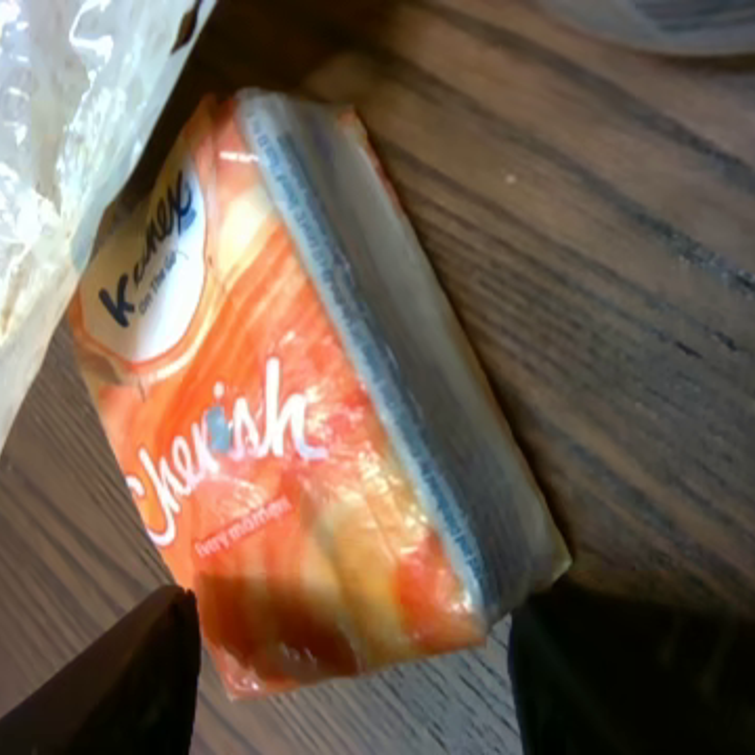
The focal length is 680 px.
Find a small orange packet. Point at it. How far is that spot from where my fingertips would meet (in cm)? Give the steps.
Where the fingertips would meet: pixel (359, 624), depth ≈ 9.5 cm
Small orange packet: pixel (332, 483), depth ≈ 8.3 cm
Ahead = object depth − fingertip depth = 8.3 − 9.5 = -1.2 cm
Right of the fingertips ≈ -0.3 cm
Down from the fingertips ≈ -2.2 cm
Distance = √(ahead² + right² + down²) = √((-1.2)² + (-0.3)² + (-2.2)²) = 2.5 cm
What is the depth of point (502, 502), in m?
0.09
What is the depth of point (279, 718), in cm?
13.4
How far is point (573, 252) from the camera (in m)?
0.09
